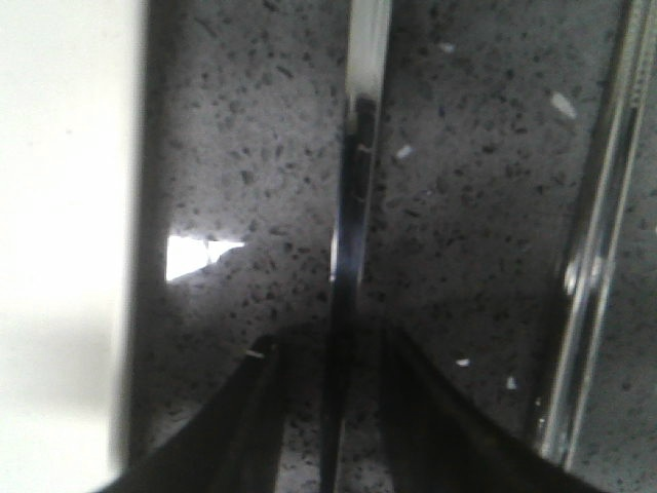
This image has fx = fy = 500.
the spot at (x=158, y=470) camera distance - 2.6 inches.
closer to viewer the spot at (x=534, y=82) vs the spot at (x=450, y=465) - The spot at (x=450, y=465).
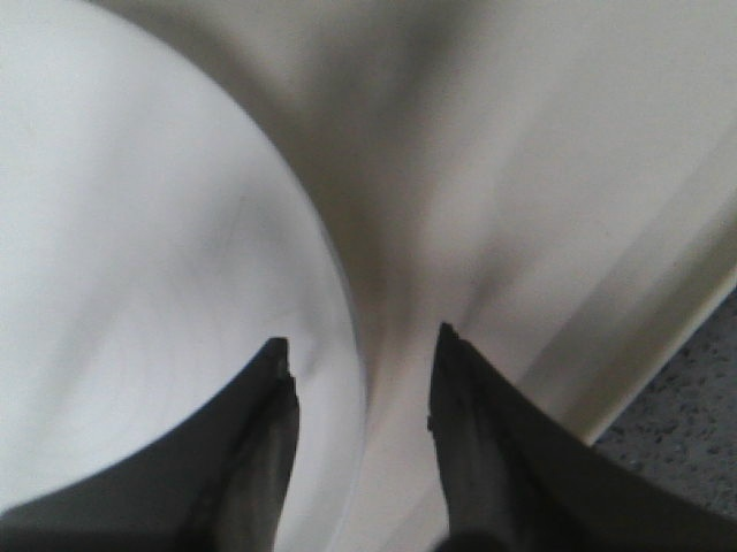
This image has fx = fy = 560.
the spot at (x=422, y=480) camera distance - 6.0 inches.
